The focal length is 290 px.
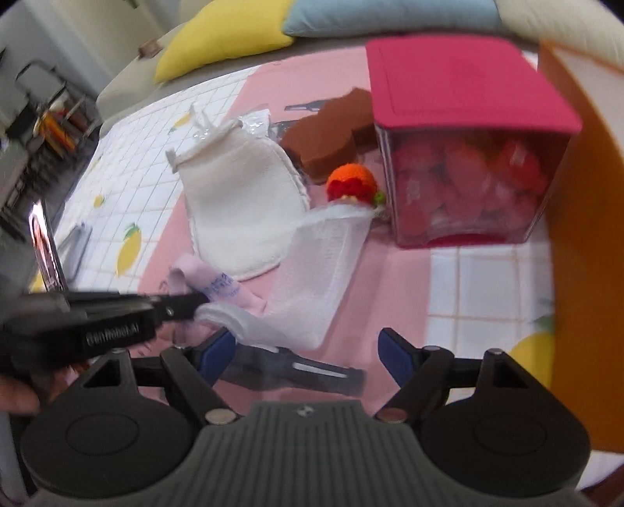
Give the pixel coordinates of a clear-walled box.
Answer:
(467, 184)

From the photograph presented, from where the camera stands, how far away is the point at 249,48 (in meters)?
0.471

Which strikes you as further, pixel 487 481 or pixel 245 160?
pixel 245 160

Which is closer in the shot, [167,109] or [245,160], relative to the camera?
[245,160]

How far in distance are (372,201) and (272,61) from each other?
0.425m

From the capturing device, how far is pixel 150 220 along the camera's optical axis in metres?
0.335

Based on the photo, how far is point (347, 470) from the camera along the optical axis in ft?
0.129

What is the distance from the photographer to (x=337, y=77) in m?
0.354

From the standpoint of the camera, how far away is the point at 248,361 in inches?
8.28

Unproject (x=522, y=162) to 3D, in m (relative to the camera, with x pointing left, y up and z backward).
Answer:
(-0.120, 0.057, -0.125)

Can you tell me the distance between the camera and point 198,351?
3.70 inches

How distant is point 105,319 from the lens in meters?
0.105

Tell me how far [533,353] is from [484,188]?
0.381 ft

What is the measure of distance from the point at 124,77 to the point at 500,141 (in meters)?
1.114

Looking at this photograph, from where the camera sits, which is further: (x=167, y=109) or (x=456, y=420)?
(x=167, y=109)

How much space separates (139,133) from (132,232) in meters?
0.314

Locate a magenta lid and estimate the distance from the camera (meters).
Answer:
[460, 82], 0.119 meters

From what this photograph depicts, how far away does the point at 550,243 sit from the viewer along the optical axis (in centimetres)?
17.2

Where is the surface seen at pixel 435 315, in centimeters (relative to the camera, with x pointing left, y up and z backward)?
(-8.7, -3.5, -18.6)
